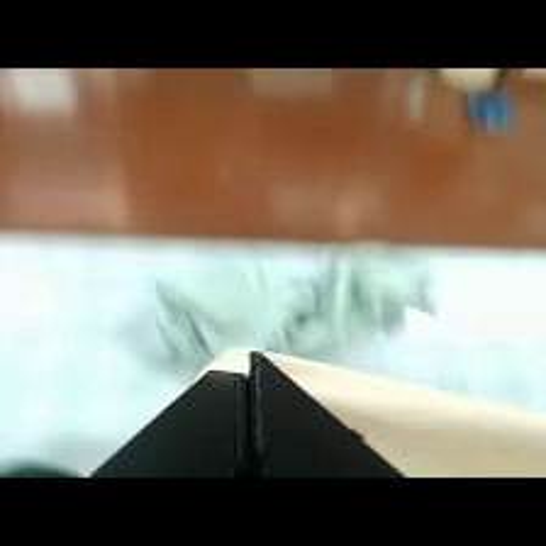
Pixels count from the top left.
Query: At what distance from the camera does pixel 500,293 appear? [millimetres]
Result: Roughly 842 mm.
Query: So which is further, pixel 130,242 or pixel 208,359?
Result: Pixel 130,242.
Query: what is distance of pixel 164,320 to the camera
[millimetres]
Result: Roughly 756 mm.
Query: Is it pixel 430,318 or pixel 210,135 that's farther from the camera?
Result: Pixel 210,135.
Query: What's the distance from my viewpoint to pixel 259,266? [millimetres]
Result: Roughly 830 mm.
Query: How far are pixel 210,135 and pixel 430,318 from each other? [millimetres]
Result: Roughly 490 mm.
